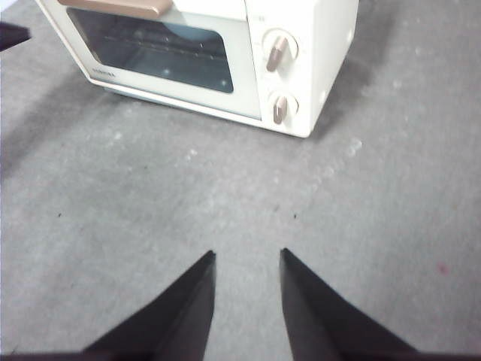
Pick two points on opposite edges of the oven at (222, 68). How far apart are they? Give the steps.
Actual span ~ 37.7 cm
Endpoints: (80, 68), (340, 68)
Span in pixels = 340 - 80 = 260 px
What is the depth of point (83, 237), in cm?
41.7
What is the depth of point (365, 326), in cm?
7.4
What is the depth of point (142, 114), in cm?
52.1
